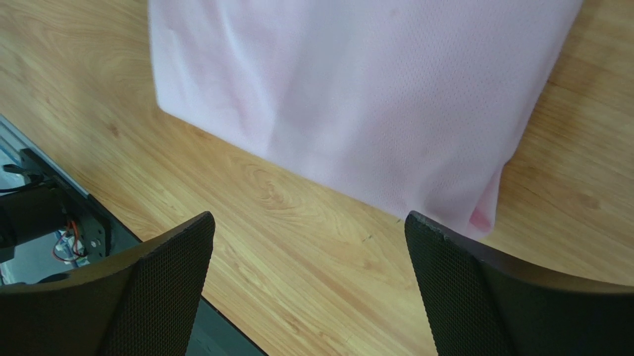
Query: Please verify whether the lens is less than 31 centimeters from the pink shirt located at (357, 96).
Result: yes
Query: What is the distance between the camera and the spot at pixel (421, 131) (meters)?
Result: 0.155 meters
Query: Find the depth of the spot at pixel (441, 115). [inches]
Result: 5.8 inches
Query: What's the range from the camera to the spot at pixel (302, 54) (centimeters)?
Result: 17.5 centimeters
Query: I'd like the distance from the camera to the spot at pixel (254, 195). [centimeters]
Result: 24.4 centimeters
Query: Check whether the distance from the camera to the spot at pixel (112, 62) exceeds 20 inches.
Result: no
